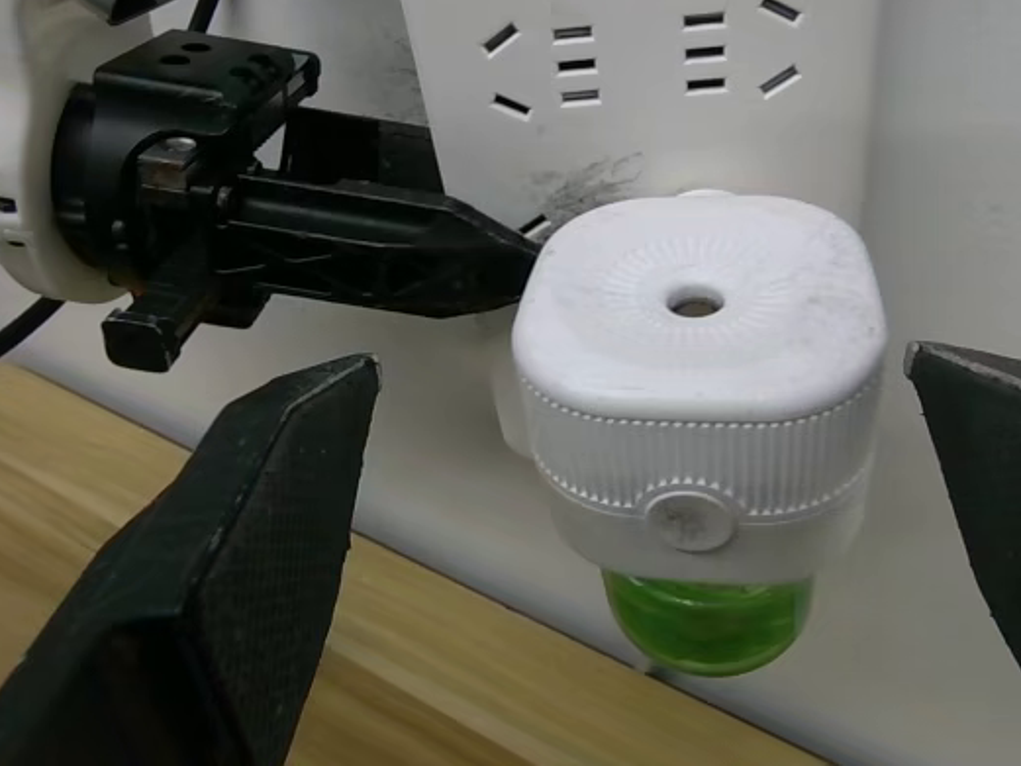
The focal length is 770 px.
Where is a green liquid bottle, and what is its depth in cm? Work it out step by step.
Location: (710, 629)
Endpoints: (620, 623), (802, 630)
Size in the image = sqrt((802 - 620)^2 + (630 - 623)^2) = 182 px
Real size: about 3.6 cm
Depth = focal length * real size / size in the image = 770 * 3.6 / 182 = 15.2 cm
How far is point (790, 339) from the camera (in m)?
0.106
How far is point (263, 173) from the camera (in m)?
0.166
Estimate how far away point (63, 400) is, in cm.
47.7
